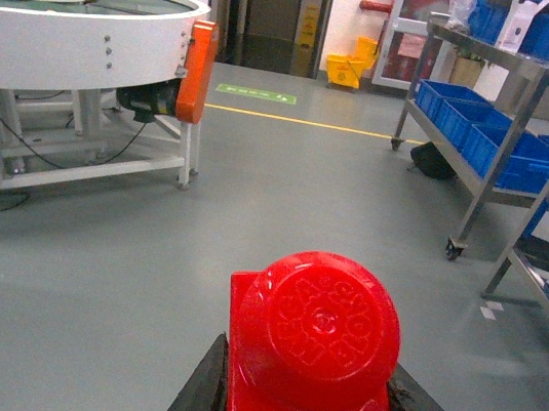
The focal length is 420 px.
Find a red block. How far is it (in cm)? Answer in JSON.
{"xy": [314, 345], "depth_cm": 6.8}
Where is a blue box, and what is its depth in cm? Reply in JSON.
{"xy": [458, 115], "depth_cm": 217.5}
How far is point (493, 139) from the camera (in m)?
2.09
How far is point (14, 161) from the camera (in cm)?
204.2
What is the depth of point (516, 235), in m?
1.62
